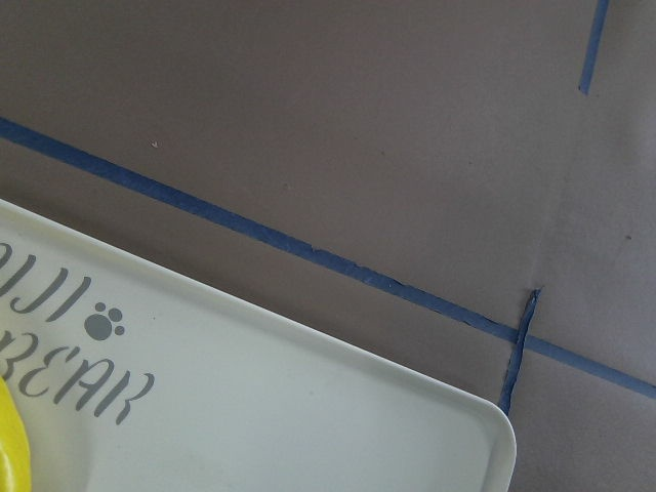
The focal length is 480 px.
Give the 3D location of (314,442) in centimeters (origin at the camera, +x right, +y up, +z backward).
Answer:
(-0.8, -11.4, -28.2)

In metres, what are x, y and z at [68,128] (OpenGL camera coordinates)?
(-0.141, 0.065, -0.257)

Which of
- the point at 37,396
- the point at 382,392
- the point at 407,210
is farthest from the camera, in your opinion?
the point at 407,210

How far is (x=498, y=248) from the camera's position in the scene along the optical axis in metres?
0.340

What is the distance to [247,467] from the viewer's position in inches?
10.56

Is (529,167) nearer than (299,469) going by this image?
No

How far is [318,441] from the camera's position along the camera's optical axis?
283mm

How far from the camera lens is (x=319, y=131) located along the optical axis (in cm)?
30.4

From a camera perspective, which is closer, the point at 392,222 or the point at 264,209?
the point at 264,209

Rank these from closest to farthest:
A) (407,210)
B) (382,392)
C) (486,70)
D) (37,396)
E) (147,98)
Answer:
(37,396)
(147,98)
(382,392)
(407,210)
(486,70)

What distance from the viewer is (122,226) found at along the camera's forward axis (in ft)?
0.856

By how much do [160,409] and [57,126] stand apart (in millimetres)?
162

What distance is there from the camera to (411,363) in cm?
30.9

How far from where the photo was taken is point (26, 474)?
0.227m

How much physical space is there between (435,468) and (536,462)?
3.29 inches

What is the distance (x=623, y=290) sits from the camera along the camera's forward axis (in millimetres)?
375

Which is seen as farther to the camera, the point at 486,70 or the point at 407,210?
the point at 486,70

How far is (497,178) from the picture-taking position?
1.132 feet

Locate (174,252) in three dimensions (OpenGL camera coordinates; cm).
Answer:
(-8.7, -0.2, -26.9)

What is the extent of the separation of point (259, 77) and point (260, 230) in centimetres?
9.5

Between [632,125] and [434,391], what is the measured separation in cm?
28.2

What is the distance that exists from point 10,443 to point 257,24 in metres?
0.265

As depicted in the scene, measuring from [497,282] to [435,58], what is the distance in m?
0.164
